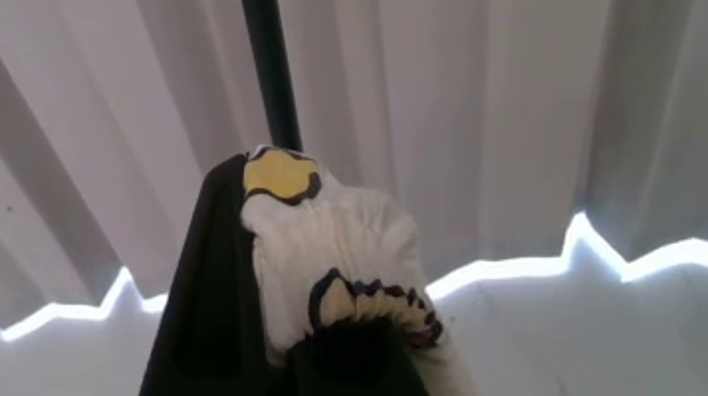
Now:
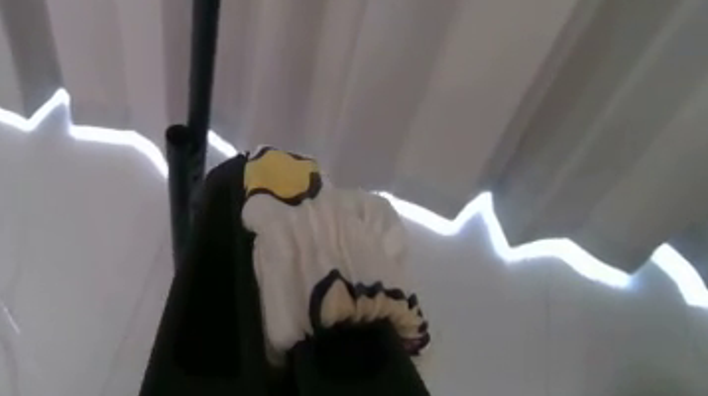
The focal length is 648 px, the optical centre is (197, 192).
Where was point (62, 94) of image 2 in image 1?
[125, 272]
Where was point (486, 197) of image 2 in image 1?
[581, 218]
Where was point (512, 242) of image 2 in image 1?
[629, 257]
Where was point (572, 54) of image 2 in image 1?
[611, 59]
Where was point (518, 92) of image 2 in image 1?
[574, 113]
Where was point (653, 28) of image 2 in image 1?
[685, 8]
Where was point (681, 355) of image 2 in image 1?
out of view
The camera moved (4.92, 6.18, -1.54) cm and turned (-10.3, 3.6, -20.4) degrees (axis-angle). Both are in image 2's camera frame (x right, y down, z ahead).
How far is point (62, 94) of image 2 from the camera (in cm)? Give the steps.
In image 1: (125, 272)
Lens distortion: small
Corrected for the turn = (125, 272) rotated by (10.3, -3.6, 20.4) degrees = (81, 120)
Parallax in y = 120 - 94 = 26 px
Pixels from centre = 120 - 192 = -72 px
Depth = (focal length * move down - pixels from centre * move ahead) / parallax = (648 * 6.18 - (-72) * (-1.54)) / 26 = (4004.64 - 110.88) / 26 = 3893.76 / 26 = 149.8 cm
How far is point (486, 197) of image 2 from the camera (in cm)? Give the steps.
In image 1: (581, 218)
Lens distortion: small
Corrected for the turn = (581, 218) rotated by (10.3, -3.6, 20.4) degrees = (514, 225)
Parallax in x = 514 - 486 = 28 px
Pixels from centre = 514 - 197 = 317 px
Depth = (focal length * move right - pixels from centre * move ahead) / parallax = (648 * 4.92 - 317 * (-1.54)) / 28 = (3188.16 - (-488.18)) / 28 = 3676.34 / 28 = 131.3 cm
